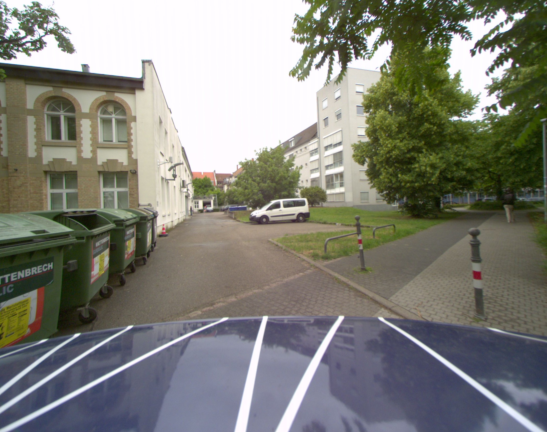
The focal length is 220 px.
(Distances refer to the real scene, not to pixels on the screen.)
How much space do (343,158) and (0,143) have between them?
107ft

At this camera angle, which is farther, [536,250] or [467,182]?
[467,182]

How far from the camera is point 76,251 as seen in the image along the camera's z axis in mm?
2635

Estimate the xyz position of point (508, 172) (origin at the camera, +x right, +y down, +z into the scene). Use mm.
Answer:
(13143, -2473, 12929)

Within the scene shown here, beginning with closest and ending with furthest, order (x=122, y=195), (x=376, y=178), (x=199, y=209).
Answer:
(x=122, y=195), (x=376, y=178), (x=199, y=209)

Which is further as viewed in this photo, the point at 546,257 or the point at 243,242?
the point at 243,242

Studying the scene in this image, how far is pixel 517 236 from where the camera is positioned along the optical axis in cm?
890

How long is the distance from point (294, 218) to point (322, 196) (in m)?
15.7

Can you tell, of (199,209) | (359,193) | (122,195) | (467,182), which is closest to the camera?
(122,195)

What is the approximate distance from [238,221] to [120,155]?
13.4 m

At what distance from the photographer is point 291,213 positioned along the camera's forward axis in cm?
1780

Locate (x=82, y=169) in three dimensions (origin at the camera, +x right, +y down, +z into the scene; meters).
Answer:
(-8.88, -2.16, 10.06)

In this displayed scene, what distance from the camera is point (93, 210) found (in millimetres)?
10268

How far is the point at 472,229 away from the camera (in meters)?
10.9

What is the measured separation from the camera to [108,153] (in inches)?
409

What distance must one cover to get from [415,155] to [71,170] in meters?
19.2

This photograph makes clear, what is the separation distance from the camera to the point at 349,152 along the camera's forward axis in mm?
31465

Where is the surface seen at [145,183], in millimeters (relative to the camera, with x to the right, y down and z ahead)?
(-6273, -1581, 10732)

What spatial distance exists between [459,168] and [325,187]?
23.2m

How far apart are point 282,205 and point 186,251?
419 inches

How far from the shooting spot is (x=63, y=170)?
9.81 metres

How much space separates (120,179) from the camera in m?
11.1

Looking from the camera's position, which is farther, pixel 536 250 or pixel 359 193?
pixel 359 193
